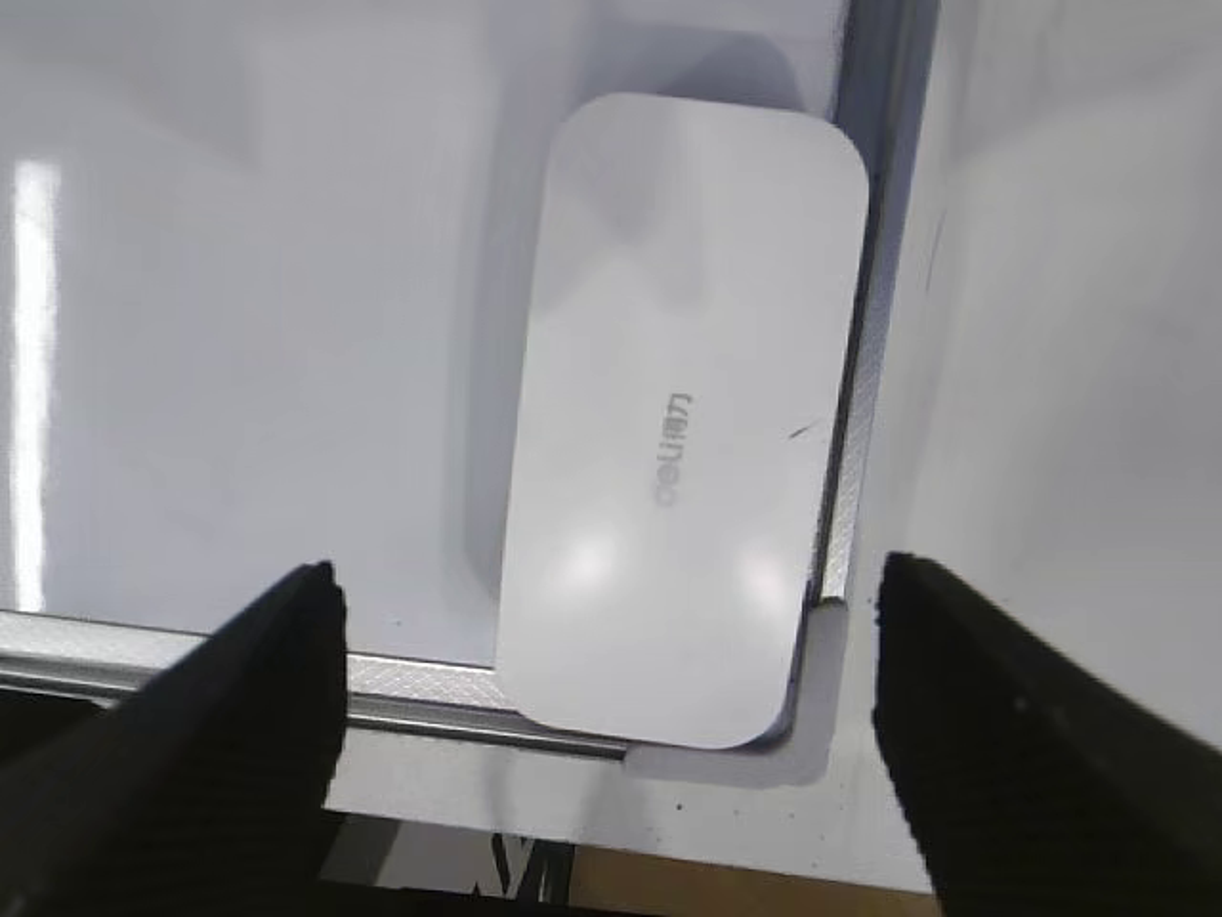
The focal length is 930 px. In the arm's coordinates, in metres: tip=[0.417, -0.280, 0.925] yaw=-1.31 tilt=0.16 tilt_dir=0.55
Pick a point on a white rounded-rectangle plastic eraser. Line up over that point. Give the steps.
White rounded-rectangle plastic eraser: at (673, 423)
Where the gripper would land: (615, 467)
Error right in the image ≈ 0.011 m
Error up in the image ≈ 0.009 m
Image right, in the arm's axes = (cos(yaw), sin(yaw)) = (cos(-1.31), sin(-1.31)) = (0.258, -0.966)
Image up, in the arm's axes = (-sin(yaw), cos(yaw)) = (0.966, 0.258)
Move = error right · image right + error up · image up = 0.011 · (0.258, -0.966) + 0.009 · (0.966, 0.258) = (0.012, -0.008) m
New position = tip + move = (0.417, -0.280) + (0.012, -0.008) = (0.429, -0.288) m
Length of the move = √(0.012² + (-0.008)²) = 0.014 m
Lined up to begin with (within 0.02 m)? 0.014 < 0.02, so yes
